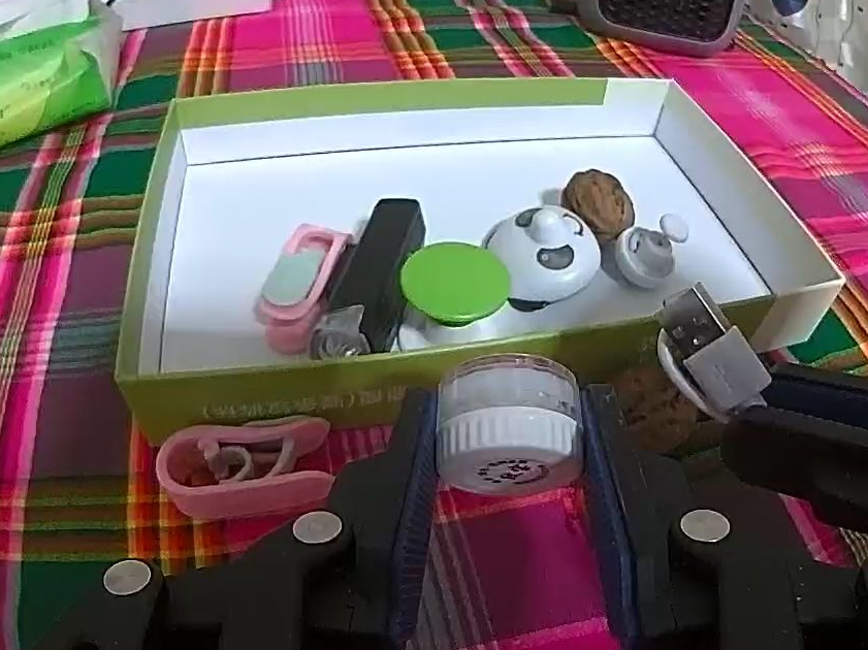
Please say whether the green disc appears left or right of the pink clip in the photo. Right.
When the small white jar is moved to the green box at (219, 399), does it go right or left in the photo? Left.
Pretend the robot grabs the green disc and brings it to the walnut. Does the gripper carry it left or right in the frame? Right.
